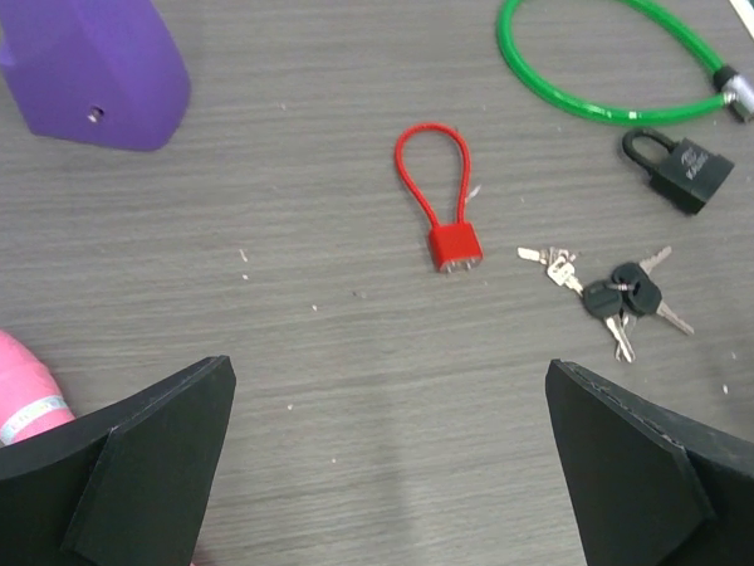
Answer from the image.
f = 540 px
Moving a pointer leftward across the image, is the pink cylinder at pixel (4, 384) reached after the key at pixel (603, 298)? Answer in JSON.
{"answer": "yes"}
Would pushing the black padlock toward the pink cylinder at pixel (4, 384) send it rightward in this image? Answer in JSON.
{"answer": "no"}
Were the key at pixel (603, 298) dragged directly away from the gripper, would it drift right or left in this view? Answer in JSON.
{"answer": "right"}
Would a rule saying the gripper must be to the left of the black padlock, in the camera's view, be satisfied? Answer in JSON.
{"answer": "yes"}
